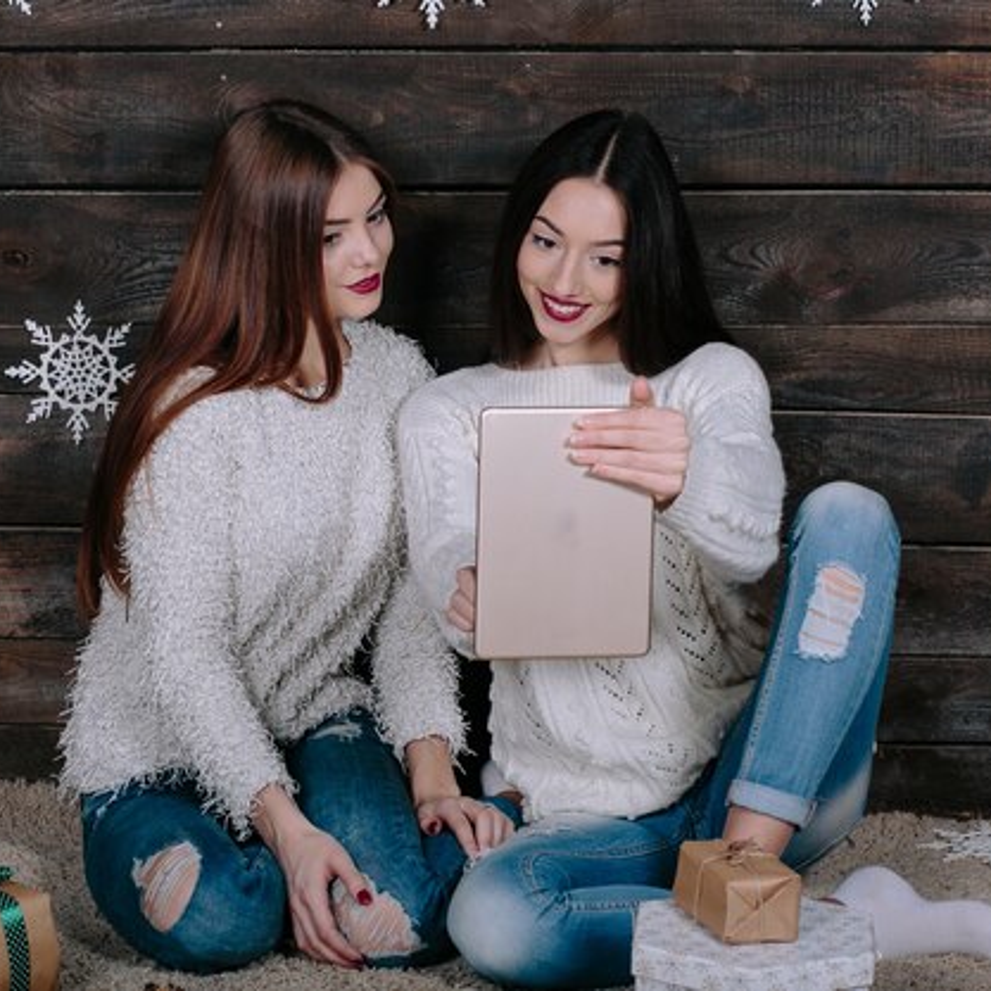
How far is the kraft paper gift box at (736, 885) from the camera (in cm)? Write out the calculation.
Edge pixels: (672, 892), (801, 892)
Actual span ≈ 10.0 cm
Span in the image = 801 - 672 = 129 px
Focal length ≈ 2020 px
Distance = focal length * actual span / span in the image = 2020 * 10.0 / 129 = 156.6 cm
